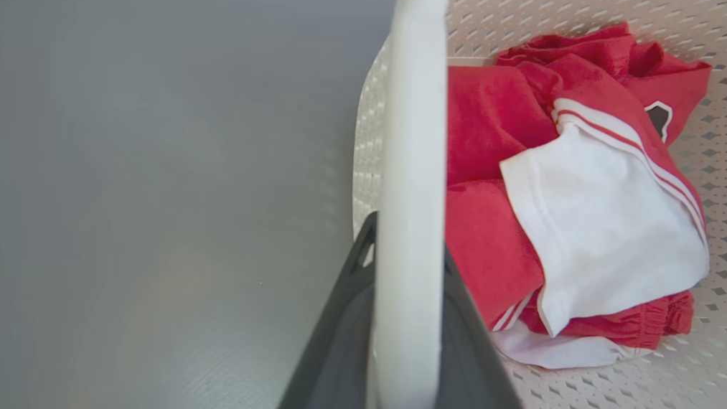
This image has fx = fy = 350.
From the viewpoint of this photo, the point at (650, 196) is 5.9in away.
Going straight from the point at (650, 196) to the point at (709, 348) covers 4.4in.
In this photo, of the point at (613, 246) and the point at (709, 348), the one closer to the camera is the point at (613, 246).
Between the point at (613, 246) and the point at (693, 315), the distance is 4.1in.
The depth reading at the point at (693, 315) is 7.6in.
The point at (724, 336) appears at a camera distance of 7.0in.
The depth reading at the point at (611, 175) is 5.8in.
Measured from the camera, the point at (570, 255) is 6.0in away.
